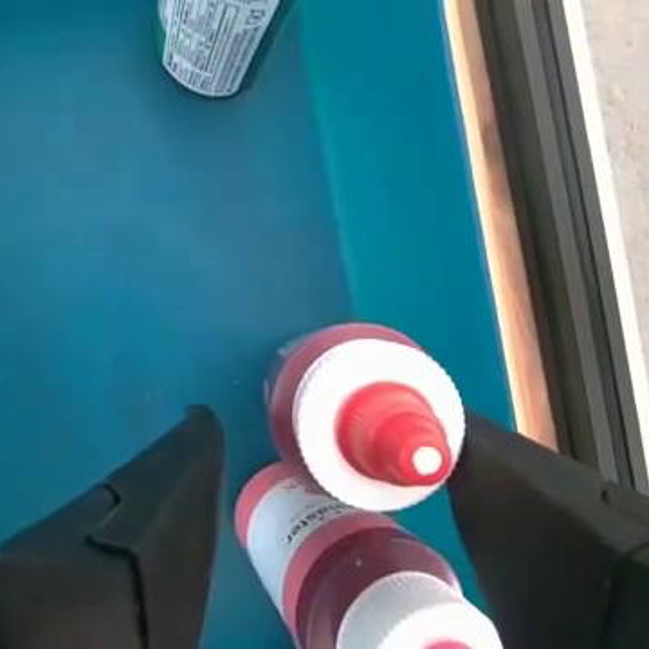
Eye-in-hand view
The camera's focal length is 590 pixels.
Q: Let's figure out how wide the red cap @ [390, 431] is. Tell me briefly.
A: I'd say 0.6 in.
